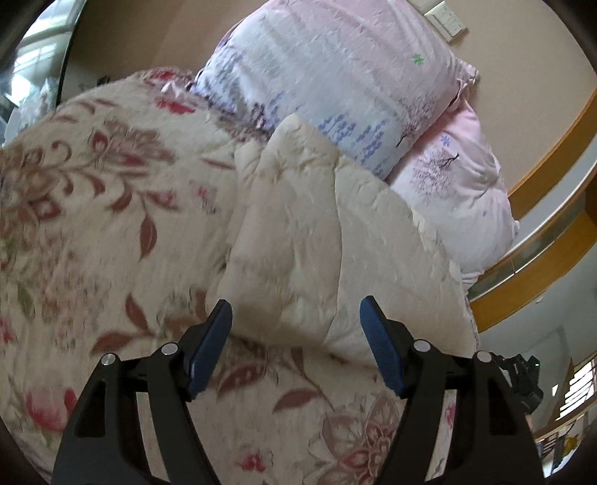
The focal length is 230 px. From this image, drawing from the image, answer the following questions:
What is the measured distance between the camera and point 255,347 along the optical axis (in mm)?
148

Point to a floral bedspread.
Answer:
(93, 194)

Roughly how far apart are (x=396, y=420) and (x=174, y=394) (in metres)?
0.240

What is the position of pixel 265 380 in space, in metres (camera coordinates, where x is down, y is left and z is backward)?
(0.094, 0.022, -0.137)

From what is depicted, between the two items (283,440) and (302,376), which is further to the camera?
(302,376)

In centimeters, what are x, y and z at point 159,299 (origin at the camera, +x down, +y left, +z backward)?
(3.5, 8.7, -12.4)

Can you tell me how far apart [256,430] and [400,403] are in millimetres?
178

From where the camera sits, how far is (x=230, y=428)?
0.100 metres

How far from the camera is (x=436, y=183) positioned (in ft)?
1.270

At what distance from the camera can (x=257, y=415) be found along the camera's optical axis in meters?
0.116

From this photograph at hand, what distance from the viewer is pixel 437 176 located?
1.258 ft

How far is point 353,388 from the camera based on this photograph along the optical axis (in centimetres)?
17.3

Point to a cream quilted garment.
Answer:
[317, 243]

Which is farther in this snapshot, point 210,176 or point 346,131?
point 346,131

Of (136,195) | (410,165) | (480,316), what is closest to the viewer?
(136,195)

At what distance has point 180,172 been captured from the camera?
19.3 centimetres

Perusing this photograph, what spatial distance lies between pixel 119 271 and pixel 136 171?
3.91 inches

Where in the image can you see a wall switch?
[447, 18]

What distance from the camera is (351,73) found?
271 mm

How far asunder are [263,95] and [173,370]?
344 mm
